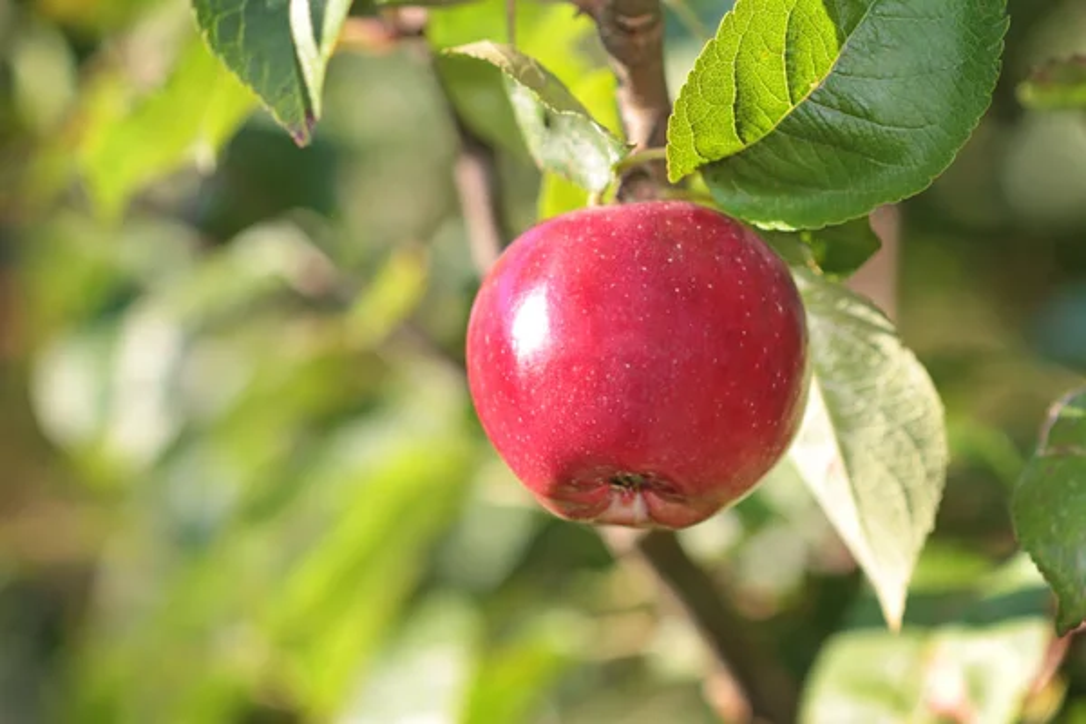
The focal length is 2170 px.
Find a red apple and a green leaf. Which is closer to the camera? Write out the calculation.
Red apple: pixel (638, 361), depth: about 44.6 cm
Green leaf: pixel (871, 437), depth: about 51.0 cm
Depths: 44.6 < 51.0
Closer: red apple
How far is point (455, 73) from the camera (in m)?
0.62
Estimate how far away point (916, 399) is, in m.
0.51
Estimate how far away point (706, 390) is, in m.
0.45
